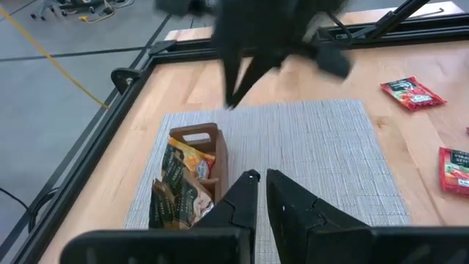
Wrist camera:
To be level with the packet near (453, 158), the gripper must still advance 18.0 centimetres.
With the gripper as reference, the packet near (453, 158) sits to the right.
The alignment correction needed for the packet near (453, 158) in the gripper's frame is 27.0 centimetres right and 7.7 centimetres down.
